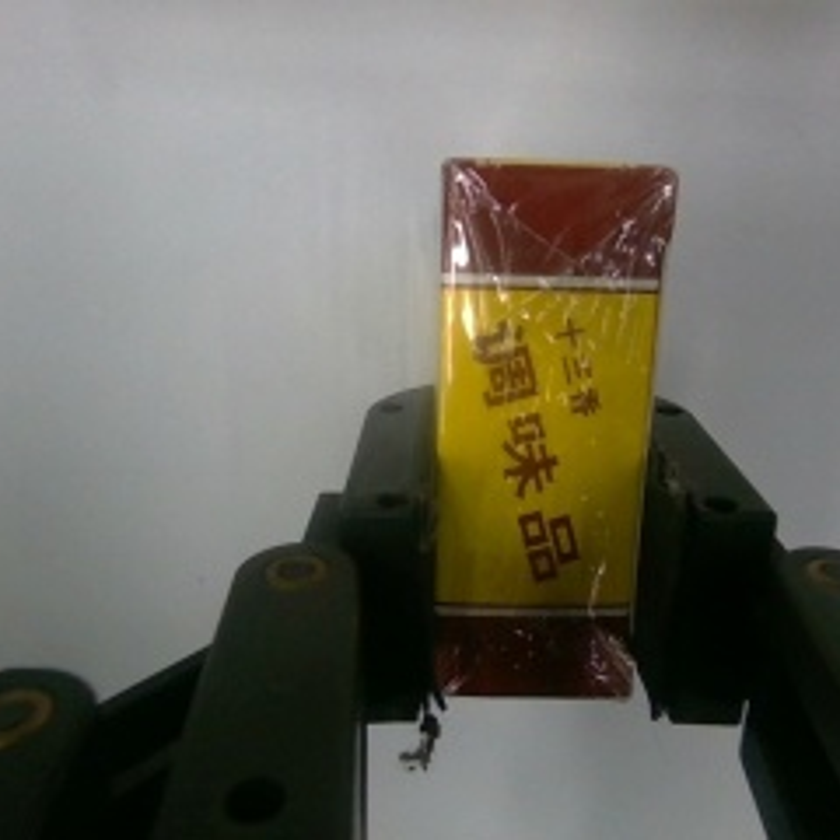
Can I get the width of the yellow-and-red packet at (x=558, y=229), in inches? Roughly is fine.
1in
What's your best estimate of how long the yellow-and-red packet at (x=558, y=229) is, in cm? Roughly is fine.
6cm
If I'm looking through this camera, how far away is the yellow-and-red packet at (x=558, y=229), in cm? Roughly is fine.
8cm
